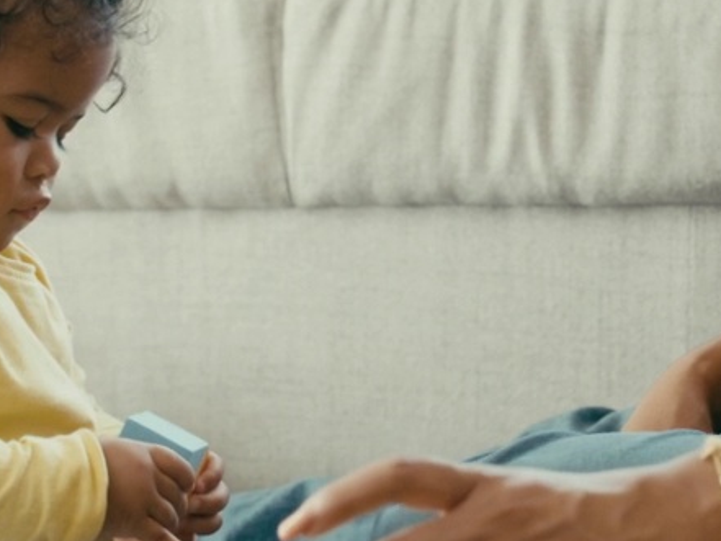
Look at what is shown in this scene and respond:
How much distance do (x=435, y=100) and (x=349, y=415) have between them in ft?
0.87

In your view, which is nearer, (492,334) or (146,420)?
(146,420)

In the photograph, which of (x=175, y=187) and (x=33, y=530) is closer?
(x=33, y=530)

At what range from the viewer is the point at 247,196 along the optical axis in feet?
5.11

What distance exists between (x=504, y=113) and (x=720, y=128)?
165 millimetres

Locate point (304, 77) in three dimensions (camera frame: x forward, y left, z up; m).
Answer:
(1.53, 0.05, 0.16)

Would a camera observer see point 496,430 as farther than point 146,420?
Yes

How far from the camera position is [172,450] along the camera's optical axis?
37.3 inches

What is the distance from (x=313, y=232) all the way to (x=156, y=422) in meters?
0.58

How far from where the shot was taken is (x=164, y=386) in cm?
158

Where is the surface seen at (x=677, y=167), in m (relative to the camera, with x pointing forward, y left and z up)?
(1.44, -0.24, 0.08)

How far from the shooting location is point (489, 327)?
149 centimetres

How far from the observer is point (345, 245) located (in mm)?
1538

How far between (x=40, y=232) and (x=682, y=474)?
1.08m

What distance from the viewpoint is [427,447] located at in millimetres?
1506

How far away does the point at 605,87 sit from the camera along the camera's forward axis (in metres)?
1.46

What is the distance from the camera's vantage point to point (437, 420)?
1.51 meters

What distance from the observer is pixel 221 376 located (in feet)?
5.13

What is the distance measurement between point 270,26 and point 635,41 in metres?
0.30

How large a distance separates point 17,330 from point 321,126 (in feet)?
1.86

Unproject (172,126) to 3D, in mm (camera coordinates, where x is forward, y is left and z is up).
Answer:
(1555, 156, 120)
